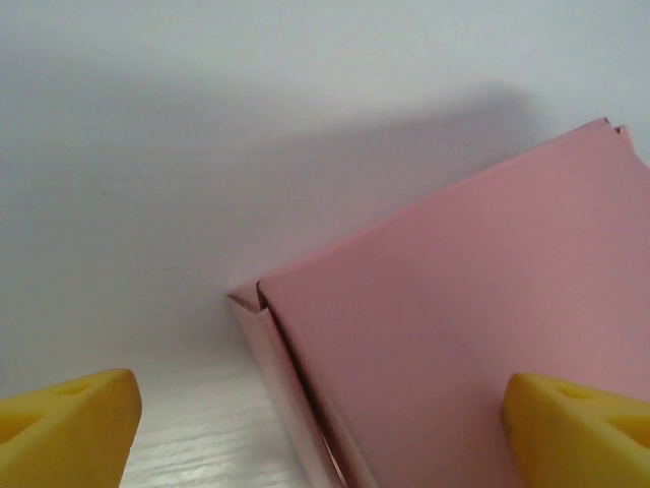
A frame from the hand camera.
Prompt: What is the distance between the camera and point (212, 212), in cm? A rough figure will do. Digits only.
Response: 12

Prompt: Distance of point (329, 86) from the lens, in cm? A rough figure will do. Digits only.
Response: 14

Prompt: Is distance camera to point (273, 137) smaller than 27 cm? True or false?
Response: True

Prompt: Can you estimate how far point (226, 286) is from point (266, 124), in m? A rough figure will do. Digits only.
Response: 0.05

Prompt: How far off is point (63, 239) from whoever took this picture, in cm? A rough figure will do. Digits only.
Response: 11

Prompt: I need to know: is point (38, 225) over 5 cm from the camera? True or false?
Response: True

